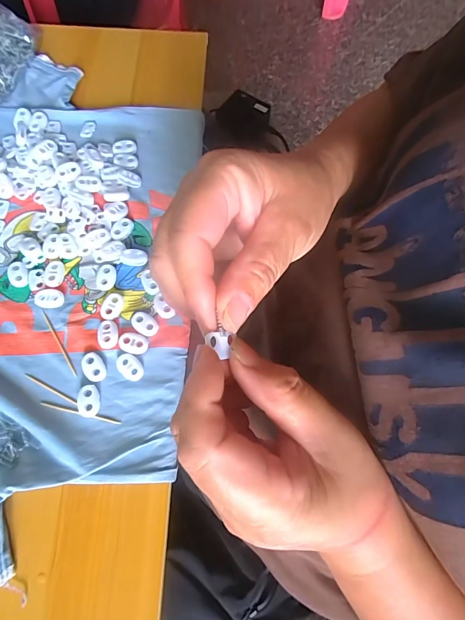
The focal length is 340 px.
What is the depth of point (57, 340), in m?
0.259
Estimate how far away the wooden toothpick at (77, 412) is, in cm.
24.6
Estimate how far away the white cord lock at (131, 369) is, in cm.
25.5
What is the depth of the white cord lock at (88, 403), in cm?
24.6
